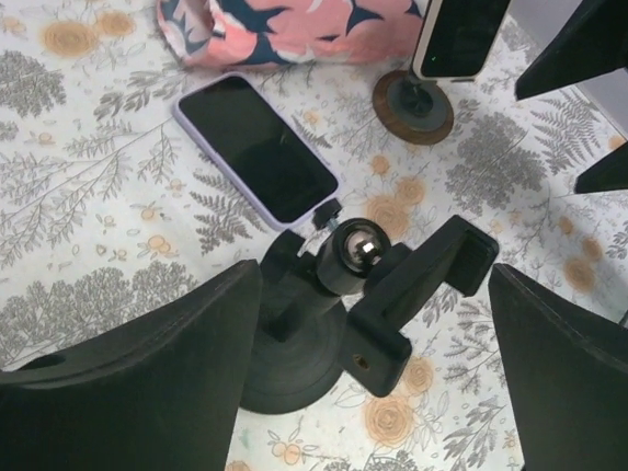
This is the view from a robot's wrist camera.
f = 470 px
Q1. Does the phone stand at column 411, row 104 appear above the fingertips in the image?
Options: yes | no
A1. yes

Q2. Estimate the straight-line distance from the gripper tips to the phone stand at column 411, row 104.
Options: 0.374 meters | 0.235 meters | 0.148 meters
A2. 0.374 meters

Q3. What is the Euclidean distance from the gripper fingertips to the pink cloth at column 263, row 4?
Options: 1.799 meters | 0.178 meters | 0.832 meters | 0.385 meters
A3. 0.385 meters

